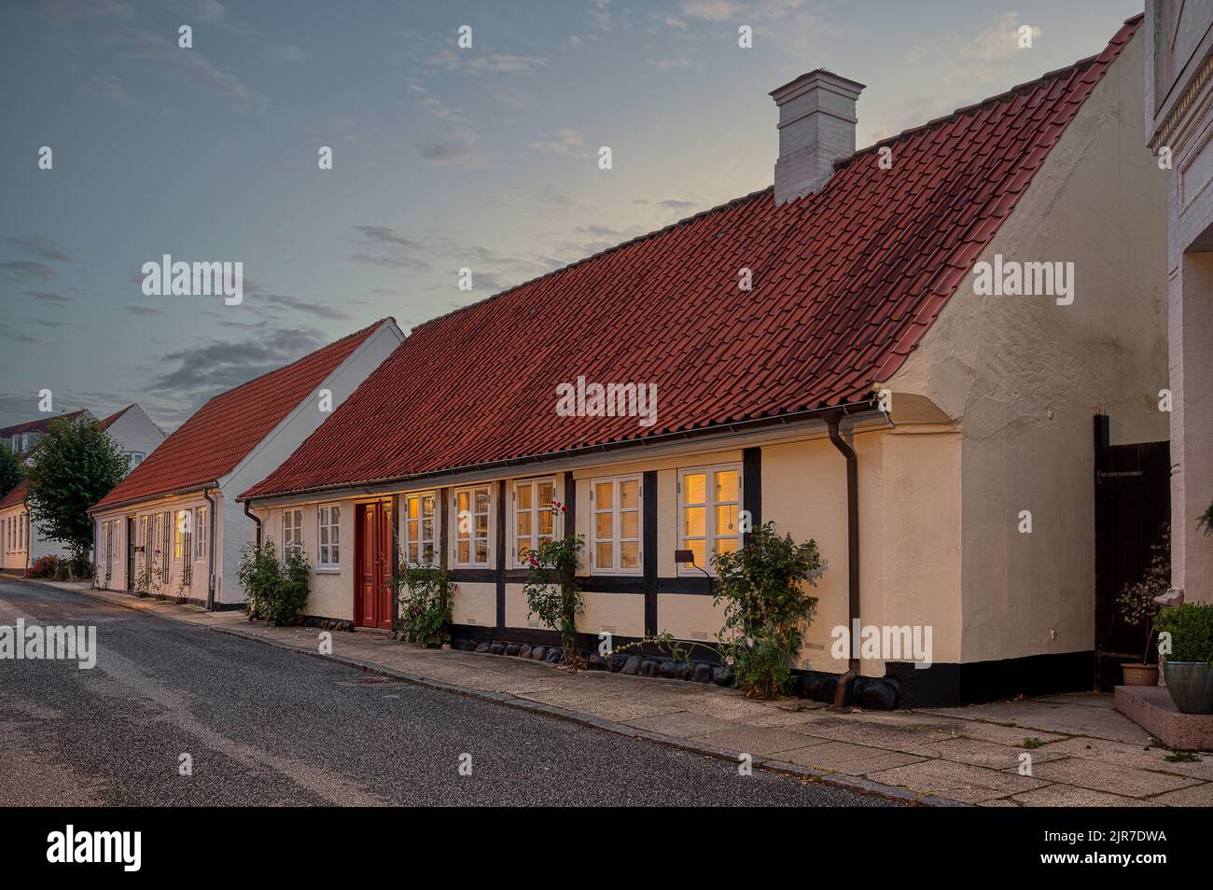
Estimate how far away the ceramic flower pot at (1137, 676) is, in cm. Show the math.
Opposite edges: (1122, 674), (1158, 674)
True span ≈ 32.0 cm
Span in pixels = 1158 - 1122 = 36 px
Focal length ≈ 1070 px
Distance from the camera = focal length * true span / span in pixels = 1070 * 32.0 / 36 = 951.1 cm
